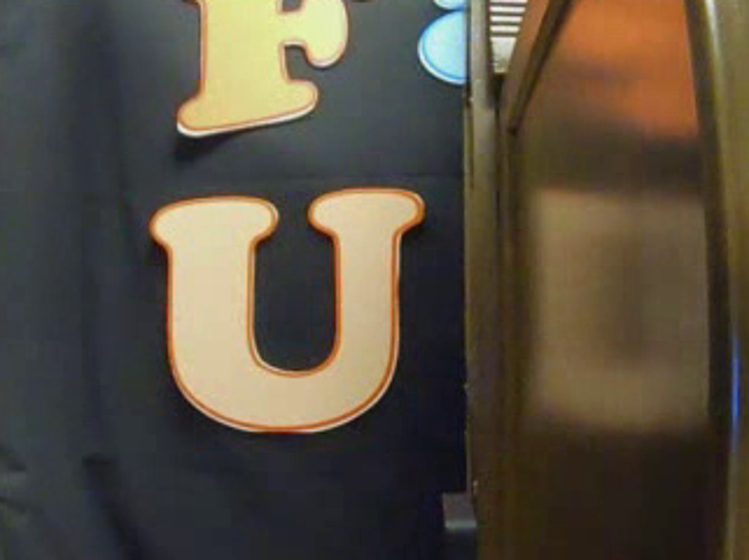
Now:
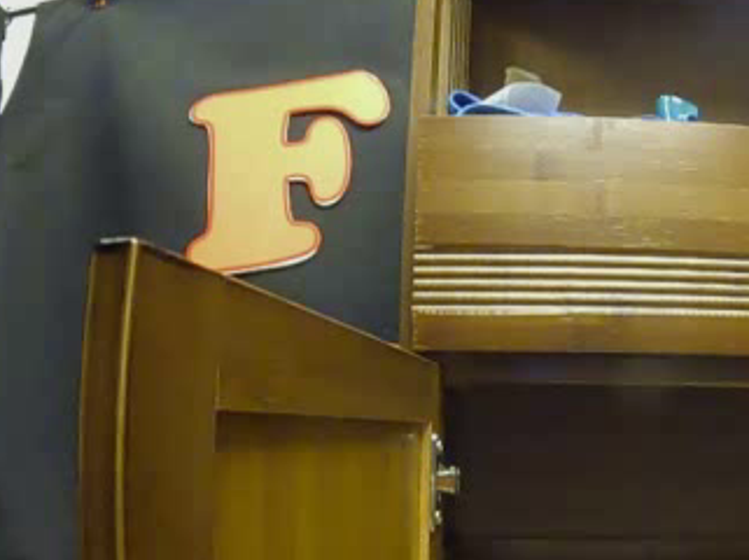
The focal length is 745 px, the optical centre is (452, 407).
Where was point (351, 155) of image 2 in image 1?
[347, 22]
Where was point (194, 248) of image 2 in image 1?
[186, 109]
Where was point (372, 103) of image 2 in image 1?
out of view
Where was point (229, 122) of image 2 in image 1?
out of view
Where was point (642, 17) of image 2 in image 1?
out of view
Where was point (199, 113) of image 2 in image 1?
out of view
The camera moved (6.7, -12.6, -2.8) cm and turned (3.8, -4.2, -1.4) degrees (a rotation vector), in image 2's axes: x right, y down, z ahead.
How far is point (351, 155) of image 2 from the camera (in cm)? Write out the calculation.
Same point in image 1: (347, 22)
Lens distortion: too large to triangulate
Depth by eye ~ 85.1 cm
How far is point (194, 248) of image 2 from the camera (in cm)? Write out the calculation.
Same point in image 1: (186, 109)
Lens distortion: too large to triangulate
Depth by eye ~ 86.5 cm
